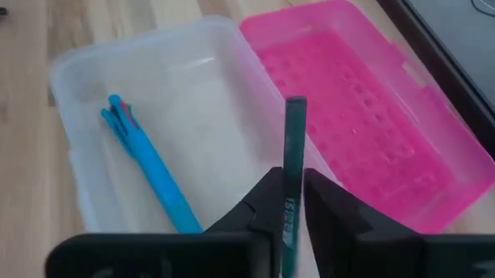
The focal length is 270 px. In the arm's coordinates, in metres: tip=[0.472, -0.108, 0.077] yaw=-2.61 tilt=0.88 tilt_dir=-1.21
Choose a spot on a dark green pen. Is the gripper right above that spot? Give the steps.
Dark green pen: pixel (292, 180)
Where the gripper would land: (294, 177)
Offset right in the image: about -0.003 m
Offset up in the image: about -0.004 m
Image right, in the arm's axes = (cos(yaw), sin(yaw)) = (cos(-2.61), sin(-2.61)) = (-0.862, -0.507)
Image up, in the arm's axes = (-sin(yaw), cos(yaw)) = (0.507, -0.862)
Move = offset right * image right + offset up * image up = -0.003 * (-0.862, -0.507) + (-0.004) * (0.507, -0.862) = (0.001, 0.005) m
New position = tip + move = (0.472, -0.108) + (0.001, 0.005) = (0.473, -0.103) m
Distance to move = sqrt(0.001^2 + 0.005^2) = 0.005 m
Lined up (within 0.02 m)? 0.005 < 0.02, so yes
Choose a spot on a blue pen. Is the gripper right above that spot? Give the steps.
Blue pen: pixel (147, 165)
Where the gripper would land: (294, 177)
Offset right in the image: about -0.075 m
Offset up in the image: about 0.029 m
Image right, in the arm's axes = (cos(yaw), sin(yaw)) = (cos(-2.61), sin(-2.61)) = (-0.862, -0.507)
Image up, in the arm's axes = (-sin(yaw), cos(yaw)) = (0.507, -0.862)
Move = offset right * image right + offset up * image up = -0.075 * (-0.862, -0.507) + 0.029 * (0.507, -0.862) = (0.079, 0.013) m
New position = tip + move = (0.472, -0.108) + (0.079, 0.013) = (0.551, -0.095) m
Distance to move = sqrt(0.079^2 + 0.013^2) = 0.080 m
Lined up (within 0.02 m)? 0.080 >= 0.02, so no
